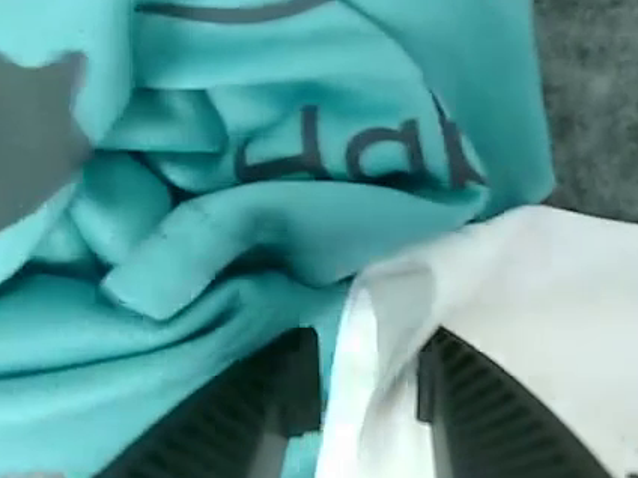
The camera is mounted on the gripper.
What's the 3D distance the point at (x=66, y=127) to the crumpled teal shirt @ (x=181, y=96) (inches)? They're about 0.9 in apart.
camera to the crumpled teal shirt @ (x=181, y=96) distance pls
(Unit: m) Close to 0.134 m.
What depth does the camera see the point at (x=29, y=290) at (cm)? Maybe 13.6 cm.
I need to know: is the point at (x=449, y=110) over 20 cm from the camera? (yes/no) no
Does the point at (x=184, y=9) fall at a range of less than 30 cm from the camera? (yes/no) yes
